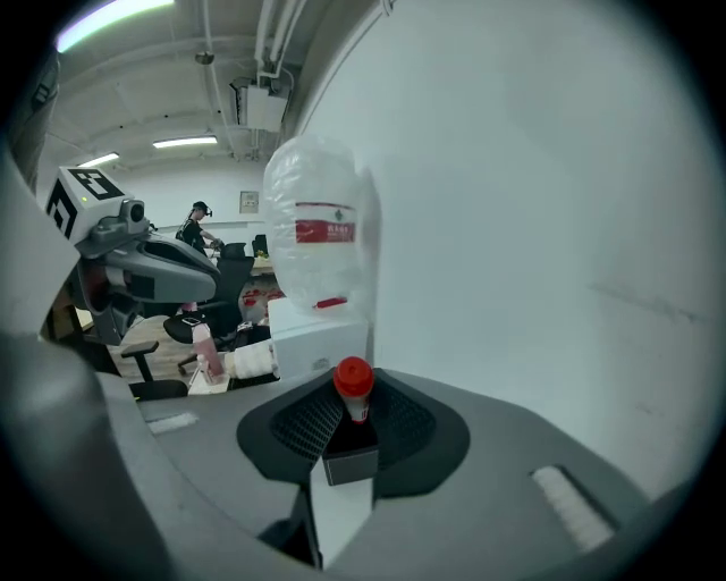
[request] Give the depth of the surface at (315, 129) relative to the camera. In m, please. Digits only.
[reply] 0.87
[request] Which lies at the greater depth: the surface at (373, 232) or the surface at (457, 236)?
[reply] surface at (373, 232)
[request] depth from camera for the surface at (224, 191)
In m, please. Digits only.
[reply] 2.84
